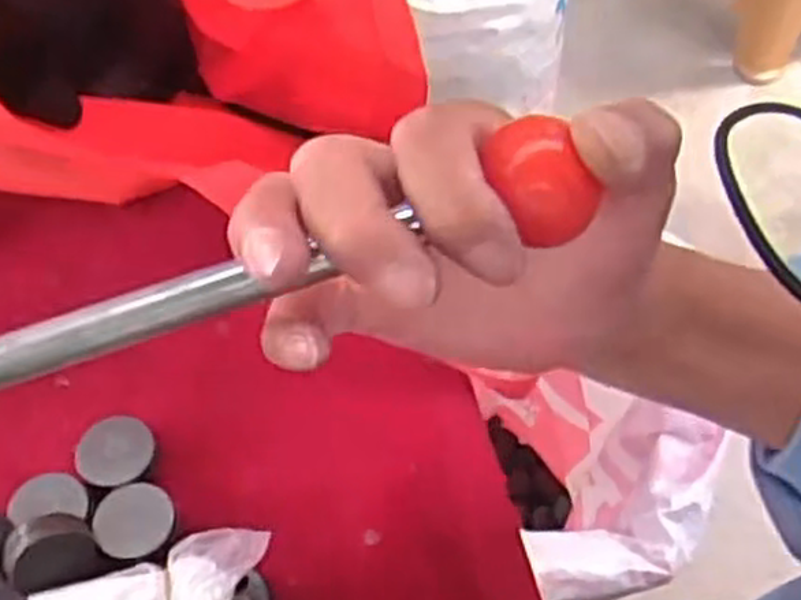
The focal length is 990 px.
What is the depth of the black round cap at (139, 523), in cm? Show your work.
Edge pixels: (91, 523), (175, 523)
True span ≈ 3.5 cm
Apparent span = 175 − 91 = 84 px
Depth = focal length × true span / apparent span = 990 × 3.5 / 84 = 41.2 cm
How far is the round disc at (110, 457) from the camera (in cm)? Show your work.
Edge pixels: (74, 453), (156, 453)
True span ≈ 3.5 cm
Apparent span = 156 − 74 = 82 px
Depth = focal length × true span / apparent span = 990 × 3.5 / 82 = 42.3 cm
